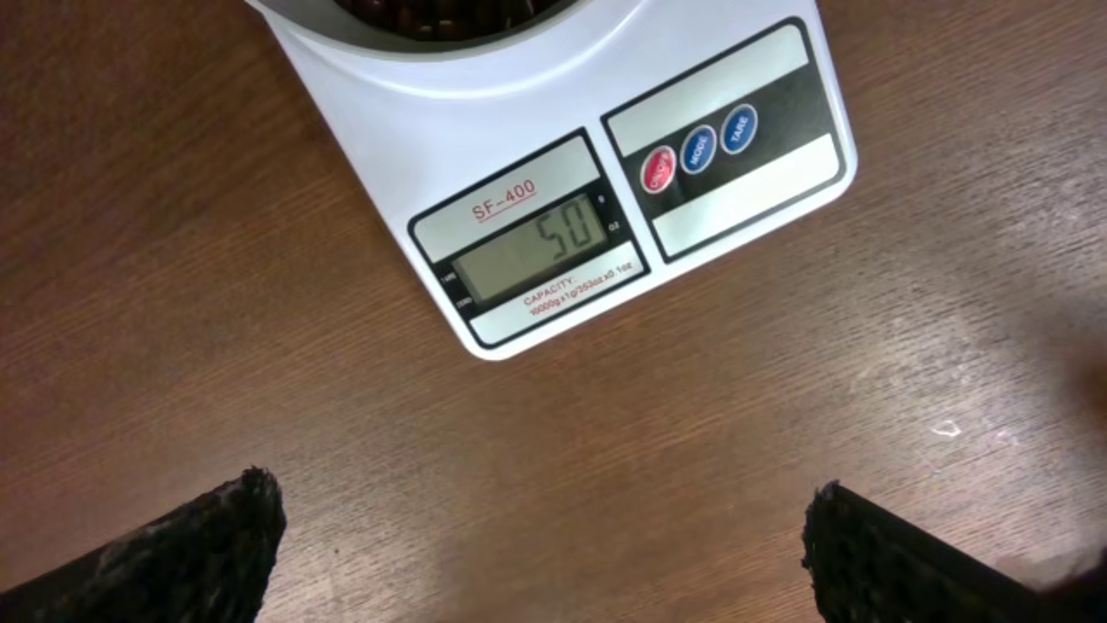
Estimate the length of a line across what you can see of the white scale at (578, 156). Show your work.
Real size ≈ 16.5 cm
Edges: (362, 179), (850, 179)
Size in pixels = 850 − 362 = 488 px
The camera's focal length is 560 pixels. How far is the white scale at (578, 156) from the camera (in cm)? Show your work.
Distance from the camera = focal length × real size ÷ size in pixels = 560 × 16.5 ÷ 488 = 18.9 cm
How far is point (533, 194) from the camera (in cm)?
18.9
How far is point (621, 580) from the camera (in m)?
0.255
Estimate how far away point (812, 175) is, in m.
0.190
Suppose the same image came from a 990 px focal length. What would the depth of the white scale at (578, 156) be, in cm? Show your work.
Distance from the camera = focal length × real size ÷ size in pixels = 990 × 16.5 ÷ 488 = 33.5 cm
